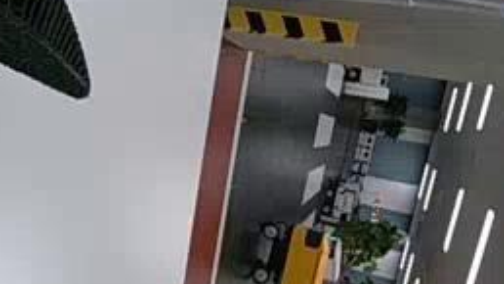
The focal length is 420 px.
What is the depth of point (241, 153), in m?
3.588
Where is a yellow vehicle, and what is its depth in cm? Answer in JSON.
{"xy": [307, 255], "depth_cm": 436.0}
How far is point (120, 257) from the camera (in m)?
0.437
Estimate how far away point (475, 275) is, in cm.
599.1
